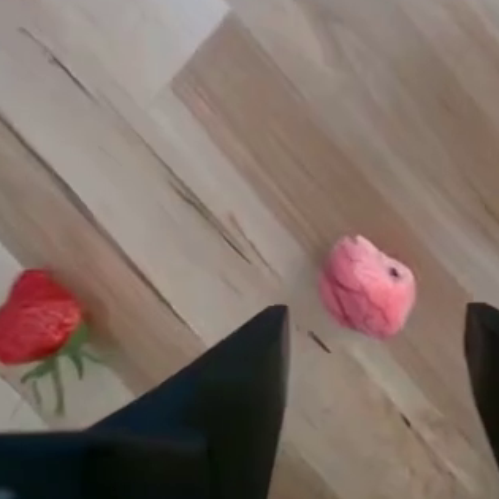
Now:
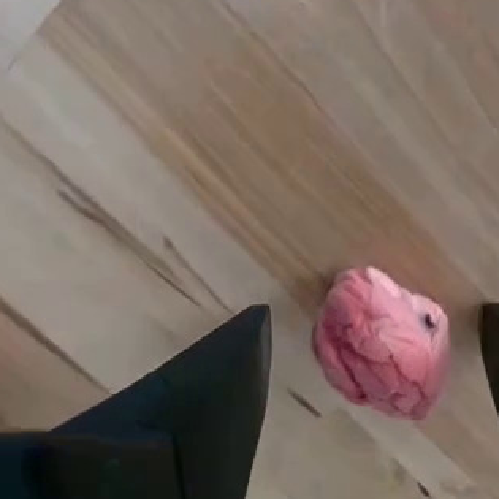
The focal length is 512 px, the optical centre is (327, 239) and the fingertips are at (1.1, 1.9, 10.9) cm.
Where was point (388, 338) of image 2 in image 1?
[361, 274]
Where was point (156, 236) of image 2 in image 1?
[226, 215]
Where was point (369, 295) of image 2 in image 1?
[353, 249]
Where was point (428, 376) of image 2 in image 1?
[388, 304]
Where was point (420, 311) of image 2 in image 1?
[388, 264]
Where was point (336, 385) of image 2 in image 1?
[330, 310]
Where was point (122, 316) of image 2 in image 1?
[202, 271]
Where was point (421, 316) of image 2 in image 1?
[388, 267]
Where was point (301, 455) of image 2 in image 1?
[317, 386]
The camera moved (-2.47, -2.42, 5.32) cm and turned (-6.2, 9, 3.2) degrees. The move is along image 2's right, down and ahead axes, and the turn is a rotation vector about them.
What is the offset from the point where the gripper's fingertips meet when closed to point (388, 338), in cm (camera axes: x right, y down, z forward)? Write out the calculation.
In image 1: (361, 274)
Lens distortion: small
With the camera's turn undone = (361, 274) rotated by (6.2, -9, -3.2) degrees = (281, 219)
Parallax in y = 219 − 338 = -119 px
Pixels from centre = 219 − 239 = -20 px
Depth = (focal length × move down − pixels from centre × move ahead) / parallax = (512 × (-2.42) − (-20) × 5.32) / (-119) = (-1239.04 − (-106.4)) / (-119) = -1132.64 / (-119) = 9.5 cm
Right of the camera = (x − centre x) × depth / focal length = (388 − 327) × 9.5 / 512 = 1.1 cm
Down from the camera = (y − centre y) × depth / focal length = (338 − 239) × 9.5 / 512 = 1.8 cm
From the fingertips = (right, down, depth) − fingertips = (1.1, 1.8, 9.5) − (1.1, 1.9, 10.9) = (0.0, -0.1, -1.4) cm
Would closing now pinch that exact spot? yes
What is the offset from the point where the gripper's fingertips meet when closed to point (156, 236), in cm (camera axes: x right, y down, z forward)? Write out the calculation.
In image 1: (226, 215)
Lens distortion: small
With the camera's turn undone = (226, 215) rotated by (6.2, -9, -3.2) degrees = (135, 165)
Parallax in y = 165 − 236 = -71 px
Pixels from centre = 165 − 239 = -74 px
Depth = (focal length × move down − pixels from centre × move ahead) / parallax = (512 × (-2.42) − (-74) × 5.32) / (-71) = (-1239.04 − (-393.68)) / (-71) = -845.36 / (-71) = 11.9 cm
Right of the camera = (x − centre x) × depth / focal length = (156 − 327) × 11.9 / 512 = -4.0 cm
Down from the camera = (y − centre y) × depth / focal length = (236 − 239) × 11.9 / 512 = -0.1 cm
From the fingertips = (right, down, depth) − fingertips = (-4.0, -0.1, 11.9) − (1.1, 1.9, 10.9) = (-5.1, -2.0, 1.0) cm
Would closing now pinch that exact spot? no
